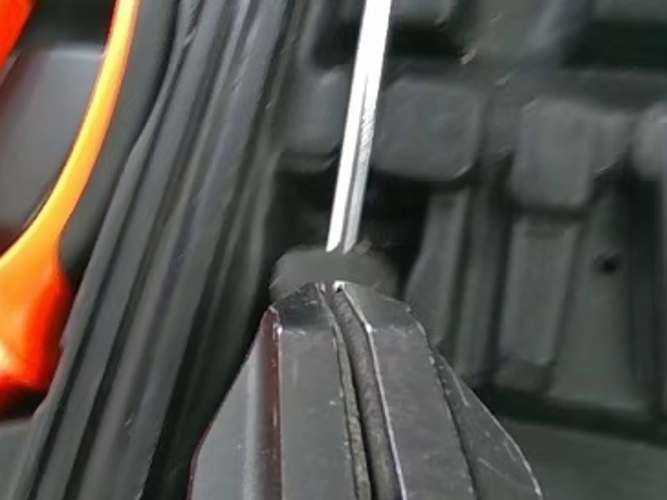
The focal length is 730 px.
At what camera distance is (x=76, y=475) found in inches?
3.89

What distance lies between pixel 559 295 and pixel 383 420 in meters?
0.055

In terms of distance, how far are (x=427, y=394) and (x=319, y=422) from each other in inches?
0.45

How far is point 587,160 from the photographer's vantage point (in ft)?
0.378

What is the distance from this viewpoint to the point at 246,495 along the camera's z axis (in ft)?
0.187

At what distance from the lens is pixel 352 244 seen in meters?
0.120

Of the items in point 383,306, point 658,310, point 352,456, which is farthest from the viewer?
point 658,310

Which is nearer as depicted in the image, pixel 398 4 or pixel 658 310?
pixel 658 310

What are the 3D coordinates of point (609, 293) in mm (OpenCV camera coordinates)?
(42, 7, 114)

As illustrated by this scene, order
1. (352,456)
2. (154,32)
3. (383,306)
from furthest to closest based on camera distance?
(154,32) > (383,306) > (352,456)

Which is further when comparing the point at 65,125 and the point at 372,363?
the point at 65,125

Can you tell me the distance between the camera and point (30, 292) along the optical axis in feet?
0.373

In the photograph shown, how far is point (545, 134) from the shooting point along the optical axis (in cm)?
11.9

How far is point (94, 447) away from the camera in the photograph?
0.101m

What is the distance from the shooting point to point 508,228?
0.116 metres

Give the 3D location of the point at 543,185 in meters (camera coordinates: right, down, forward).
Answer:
(0.032, -0.010, 0.115)

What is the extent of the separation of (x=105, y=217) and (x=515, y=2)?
3.42 inches

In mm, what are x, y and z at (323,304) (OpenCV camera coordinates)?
(-1, 7, 91)

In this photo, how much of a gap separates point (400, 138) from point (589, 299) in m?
0.039

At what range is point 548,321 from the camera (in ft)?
0.363

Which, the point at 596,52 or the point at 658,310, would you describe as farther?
the point at 596,52
